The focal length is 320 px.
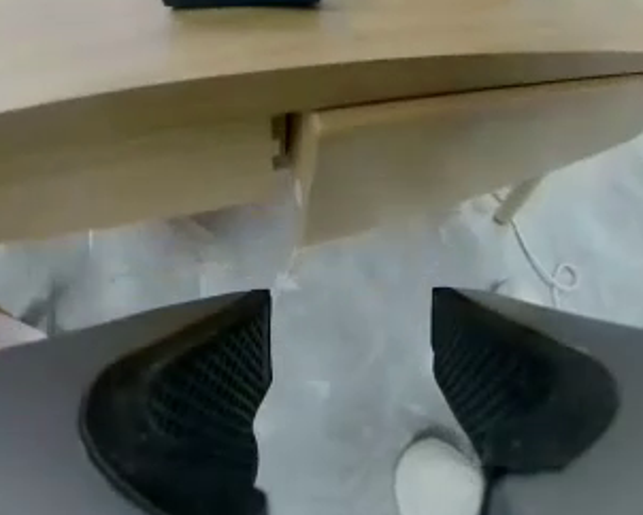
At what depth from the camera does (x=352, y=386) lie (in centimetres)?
50.2

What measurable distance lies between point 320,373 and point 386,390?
0.336 ft

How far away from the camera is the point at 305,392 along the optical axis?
0.493 m

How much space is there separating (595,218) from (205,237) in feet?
2.734

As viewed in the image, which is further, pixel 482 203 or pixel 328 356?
pixel 482 203

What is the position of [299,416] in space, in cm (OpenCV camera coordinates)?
(-3.3, 23.1, 48.3)

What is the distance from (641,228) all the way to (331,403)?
834 millimetres

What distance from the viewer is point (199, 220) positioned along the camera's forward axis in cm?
54.7

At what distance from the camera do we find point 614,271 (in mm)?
581

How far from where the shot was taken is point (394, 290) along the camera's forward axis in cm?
54.5

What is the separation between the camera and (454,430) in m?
0.496

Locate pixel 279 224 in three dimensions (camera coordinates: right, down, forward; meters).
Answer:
(-0.071, -0.054, 0.557)

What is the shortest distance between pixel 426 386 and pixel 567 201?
516 millimetres

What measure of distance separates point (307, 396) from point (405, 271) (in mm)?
249

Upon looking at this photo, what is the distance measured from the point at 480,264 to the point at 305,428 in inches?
15.41

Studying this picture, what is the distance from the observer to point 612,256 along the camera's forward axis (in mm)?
591

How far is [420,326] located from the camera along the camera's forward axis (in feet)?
1.749

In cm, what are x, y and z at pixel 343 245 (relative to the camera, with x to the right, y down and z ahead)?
(3.7, -1.9, 55.6)

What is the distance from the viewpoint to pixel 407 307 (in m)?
0.540

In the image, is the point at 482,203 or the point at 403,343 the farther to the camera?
the point at 482,203
